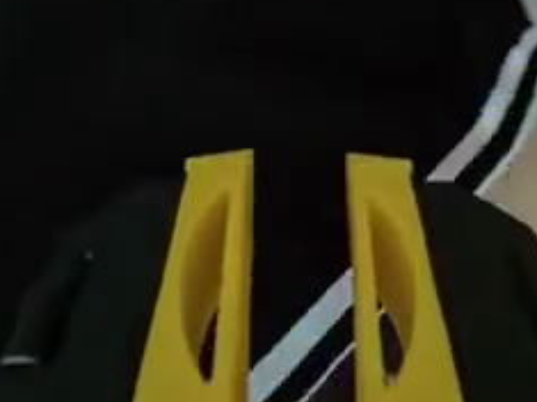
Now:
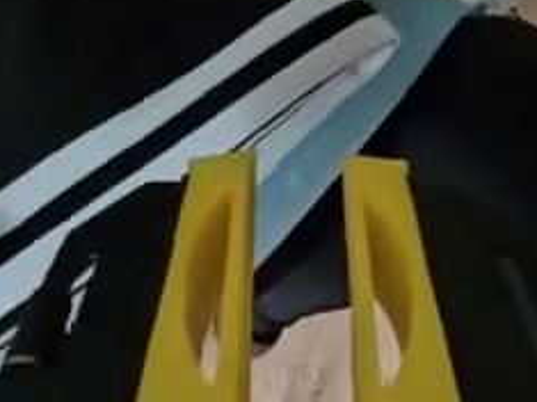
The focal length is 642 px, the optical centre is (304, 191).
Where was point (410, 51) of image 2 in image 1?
hidden
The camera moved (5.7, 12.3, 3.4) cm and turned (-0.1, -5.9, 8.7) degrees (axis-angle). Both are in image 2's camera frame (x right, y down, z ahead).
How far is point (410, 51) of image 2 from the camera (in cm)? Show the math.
In image 1: hidden, so can't triangulate
Depth ≈ 42.4 cm
